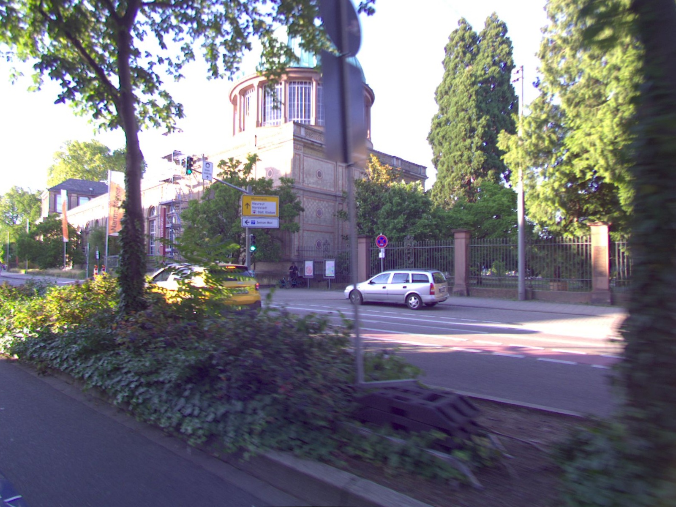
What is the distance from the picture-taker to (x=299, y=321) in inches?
463

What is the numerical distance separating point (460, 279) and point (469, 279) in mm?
474

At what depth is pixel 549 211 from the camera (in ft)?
57.1

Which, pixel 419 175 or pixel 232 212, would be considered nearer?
pixel 232 212

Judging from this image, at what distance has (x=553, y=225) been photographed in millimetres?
18805

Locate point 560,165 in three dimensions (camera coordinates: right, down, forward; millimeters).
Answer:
(8884, -3425, 17436)

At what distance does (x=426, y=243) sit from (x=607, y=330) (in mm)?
12232

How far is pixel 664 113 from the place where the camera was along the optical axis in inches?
83.6

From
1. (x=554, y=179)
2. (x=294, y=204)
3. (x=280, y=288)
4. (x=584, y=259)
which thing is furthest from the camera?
(x=294, y=204)

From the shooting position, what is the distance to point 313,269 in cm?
2562

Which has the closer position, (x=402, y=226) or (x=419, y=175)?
(x=402, y=226)

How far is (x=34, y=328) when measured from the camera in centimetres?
693

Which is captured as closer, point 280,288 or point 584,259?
point 280,288

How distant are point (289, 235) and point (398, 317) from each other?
48.1ft

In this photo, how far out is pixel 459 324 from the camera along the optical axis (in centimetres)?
1218

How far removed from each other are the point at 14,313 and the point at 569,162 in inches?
713

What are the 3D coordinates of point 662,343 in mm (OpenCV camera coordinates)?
(6836, 1840, 9355)

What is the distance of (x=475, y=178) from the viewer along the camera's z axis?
50.9m

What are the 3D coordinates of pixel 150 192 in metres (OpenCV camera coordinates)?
(-20.13, -6.41, 44.13)

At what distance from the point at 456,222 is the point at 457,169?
21.0m

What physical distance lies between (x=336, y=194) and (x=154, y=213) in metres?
24.2

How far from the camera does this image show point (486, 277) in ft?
65.9

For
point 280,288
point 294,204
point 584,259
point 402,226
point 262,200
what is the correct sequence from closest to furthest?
point 280,288 < point 584,259 < point 262,200 < point 402,226 < point 294,204
